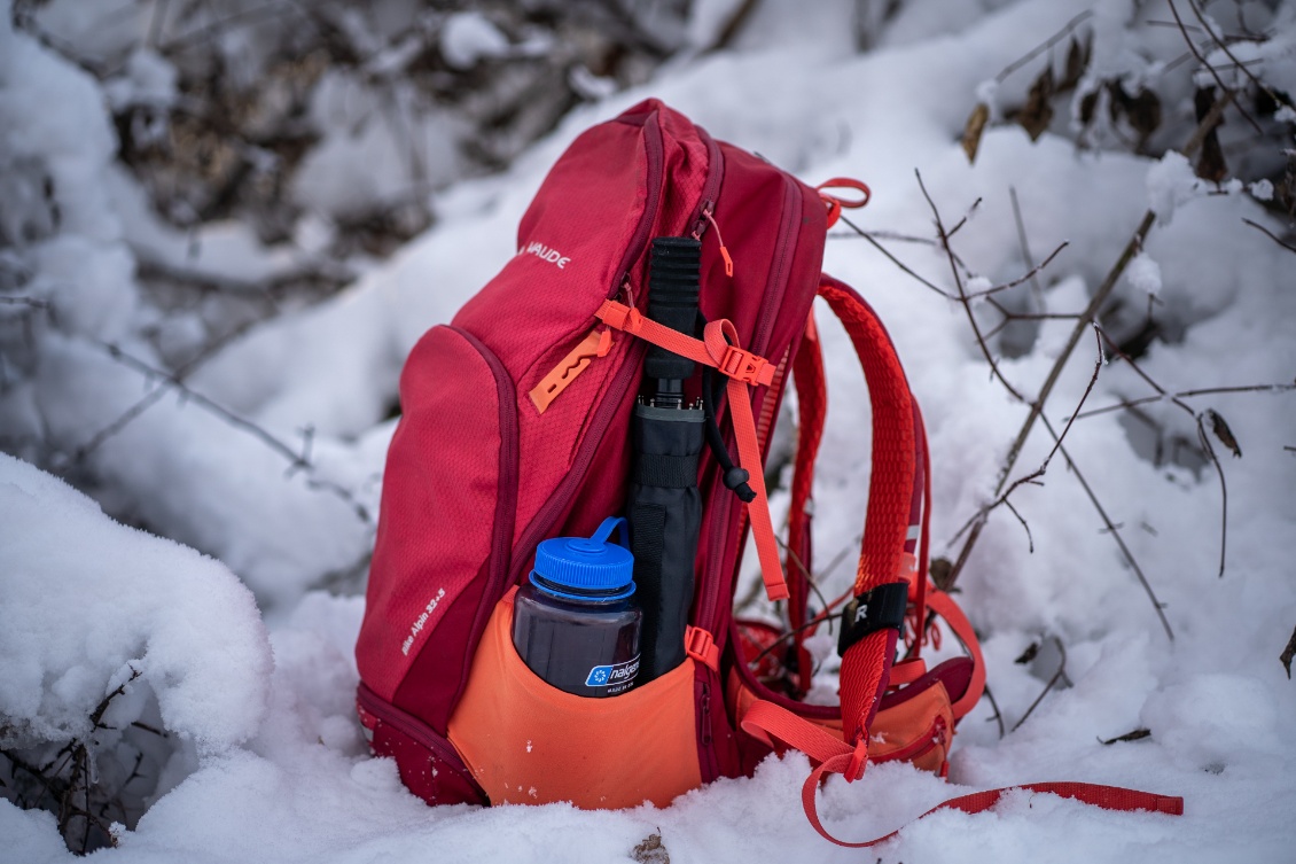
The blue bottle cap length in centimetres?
6.9 centimetres.

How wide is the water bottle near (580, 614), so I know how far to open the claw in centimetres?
8.7 centimetres.

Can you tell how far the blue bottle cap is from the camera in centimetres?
72.4 centimetres.

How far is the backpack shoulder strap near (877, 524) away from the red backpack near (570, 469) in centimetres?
26.6 centimetres.

